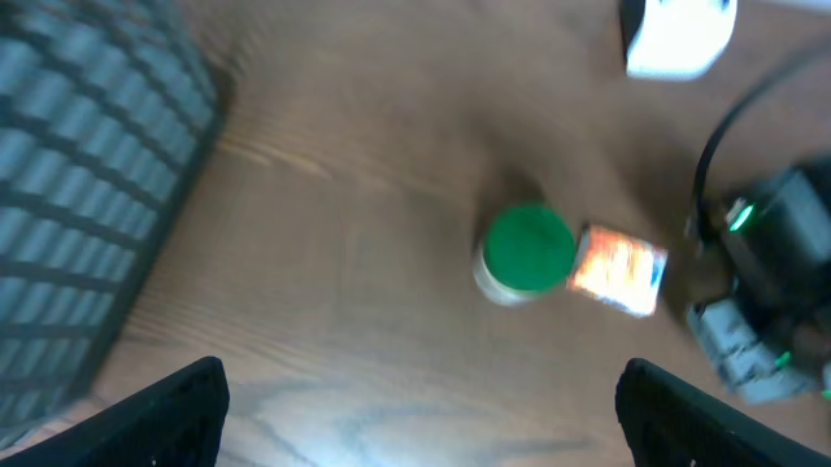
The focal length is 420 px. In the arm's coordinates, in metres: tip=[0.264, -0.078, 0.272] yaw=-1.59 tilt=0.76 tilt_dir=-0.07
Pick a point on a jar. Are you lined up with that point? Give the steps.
Jar: pixel (526, 253)
Spot straight below the gripper: (399, 368)
Offset right in the picture ≈ 0.090 m
Offset up in the picture ≈ 0.083 m
Picture right, in the arm's axes = (cos(yaw), sin(yaw)) = (cos(-1.59), sin(-1.59)) = (-0.019, -1.000)
Picture up, in the arm's axes = (-sin(yaw), cos(yaw)) = (1.000, -0.019)
Move = offset right · picture right + offset up · picture up = 0.090 · (-0.019, -1.000) + 0.083 · (1.000, -0.019) = (0.081, -0.092) m
Goal = tip + move = (0.264, -0.078) + (0.081, -0.092) = (0.345, -0.170) m
Length of the move = √(0.081² + (-0.092)²) = 0.123 m
Lined up (within 0.02 m)? 0.123 ≥ 0.02, so no
